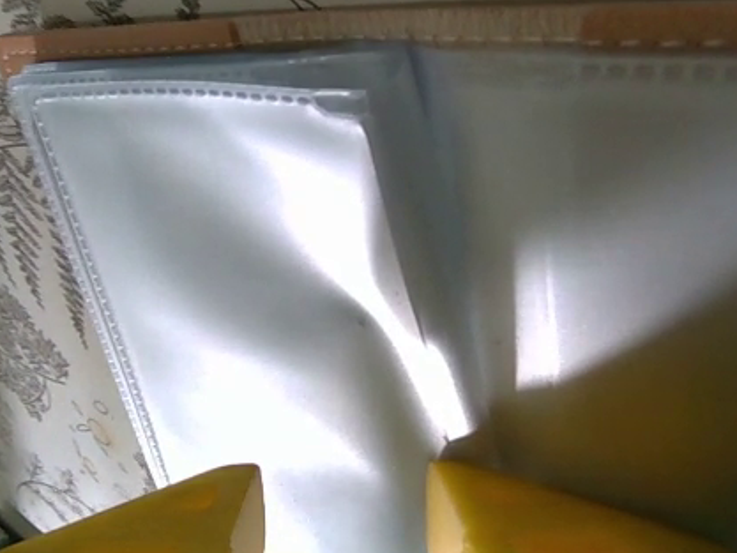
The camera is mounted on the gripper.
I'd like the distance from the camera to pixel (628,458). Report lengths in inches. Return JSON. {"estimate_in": 3.0}
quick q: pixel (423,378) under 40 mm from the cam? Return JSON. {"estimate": false}
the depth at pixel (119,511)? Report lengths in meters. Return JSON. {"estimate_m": 0.077}
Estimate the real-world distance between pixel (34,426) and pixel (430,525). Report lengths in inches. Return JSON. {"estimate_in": 7.1}
